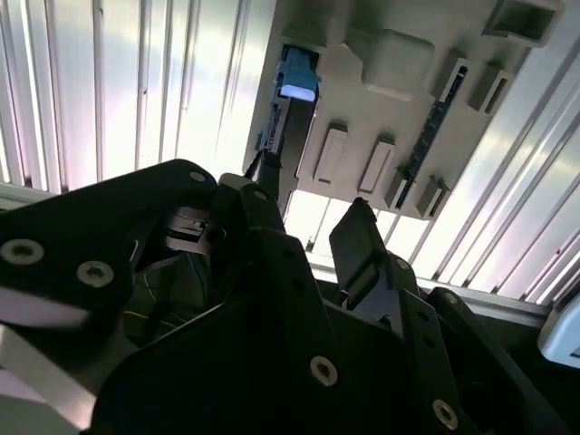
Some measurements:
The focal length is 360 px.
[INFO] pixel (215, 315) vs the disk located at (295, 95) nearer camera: Pixel (215, 315).
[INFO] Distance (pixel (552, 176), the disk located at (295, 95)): 32.7 cm.
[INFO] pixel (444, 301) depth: 11.6 cm.
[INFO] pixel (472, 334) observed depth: 10.4 cm.
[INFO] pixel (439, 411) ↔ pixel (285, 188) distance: 15.0 cm.
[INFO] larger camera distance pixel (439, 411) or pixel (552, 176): Pixel (552, 176).
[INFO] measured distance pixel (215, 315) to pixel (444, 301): 7.8 cm.
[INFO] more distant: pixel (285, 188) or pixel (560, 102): Pixel (560, 102).
